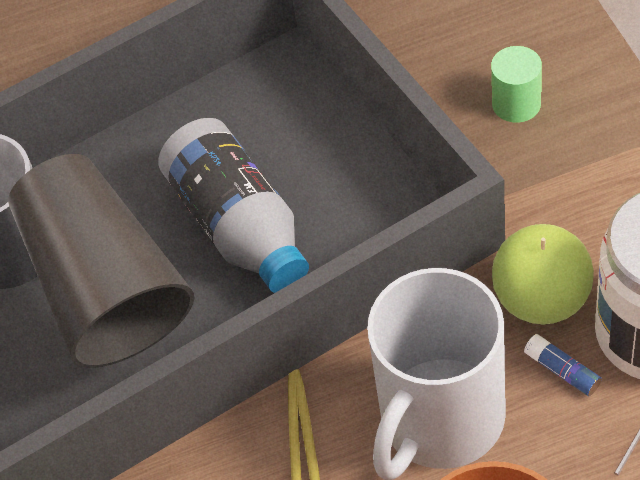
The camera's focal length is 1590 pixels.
* **distance from camera to the cylinder @ (516, 84):** 108.2 centimetres
* **sensor-to-battery @ (562, 365) distance:** 98.9 centimetres
* **distance the cylinder @ (516, 84) to the battery @ (562, 365):** 20.6 centimetres
* **the mug @ (436, 345) camera distance:** 99.6 centimetres
